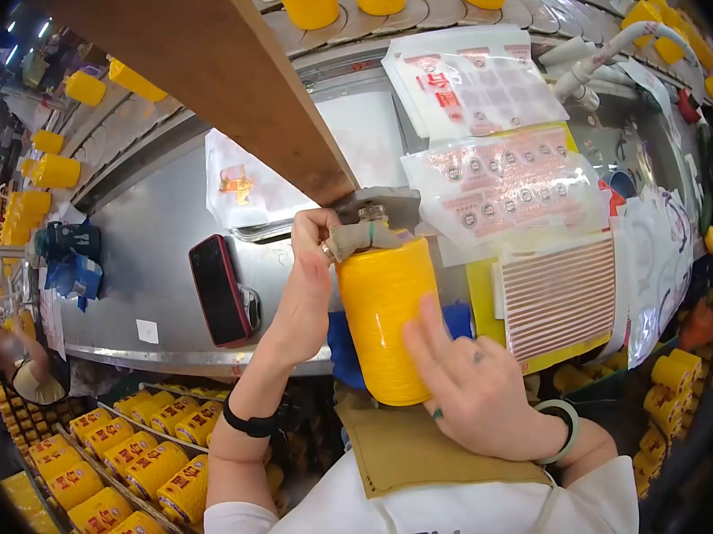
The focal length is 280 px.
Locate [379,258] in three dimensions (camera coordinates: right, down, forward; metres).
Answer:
(0.019, -0.007, 0.218)

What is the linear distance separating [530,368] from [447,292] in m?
0.172

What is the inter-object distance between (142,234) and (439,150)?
0.595 metres

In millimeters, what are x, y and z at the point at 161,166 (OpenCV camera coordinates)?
(-416, -212, 447)

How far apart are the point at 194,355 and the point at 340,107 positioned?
0.490m

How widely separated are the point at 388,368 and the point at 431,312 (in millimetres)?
65

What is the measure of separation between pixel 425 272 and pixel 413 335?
0.176 feet

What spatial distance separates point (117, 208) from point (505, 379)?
794 millimetres

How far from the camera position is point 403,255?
0.217 m

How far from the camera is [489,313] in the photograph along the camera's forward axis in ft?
1.066

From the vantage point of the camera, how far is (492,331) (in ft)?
1.061

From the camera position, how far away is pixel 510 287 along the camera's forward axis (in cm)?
30.7

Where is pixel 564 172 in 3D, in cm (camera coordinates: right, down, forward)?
(30.8, -13.6, 30.1)

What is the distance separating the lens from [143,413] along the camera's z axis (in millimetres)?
521

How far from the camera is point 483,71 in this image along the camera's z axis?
0.317 metres

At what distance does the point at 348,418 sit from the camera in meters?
0.298

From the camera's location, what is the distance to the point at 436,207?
32.6cm

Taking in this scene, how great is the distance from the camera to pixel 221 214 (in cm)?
38.1
